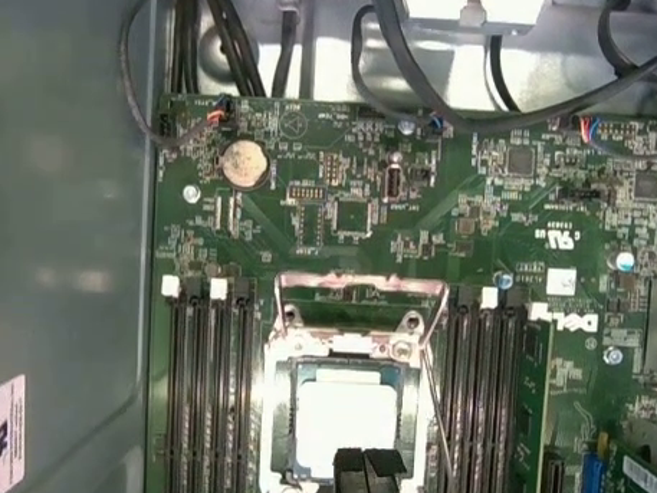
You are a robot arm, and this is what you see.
At what distance from the camera does the cpu located at (341, 421) appear (inches)? Just the number.
9.9
At what distance from the camera does pixel (455, 364) appear (inches)? Just the number.
10.1
At what distance from the camera does pixel (601, 378) appear (inches)? Just the number.
10.2
At what distance from the camera does pixel (631, 89) appear (inches)? Just the number.
10.5
At what distance from the camera does pixel (321, 145) appear (inches)? Just the number.
10.1
At what distance from the camera does pixel (628, 178) appear (inches)? Just the number.
10.1
Does pixel (204, 431) sit beyond the 4 in mark from the camera?
yes
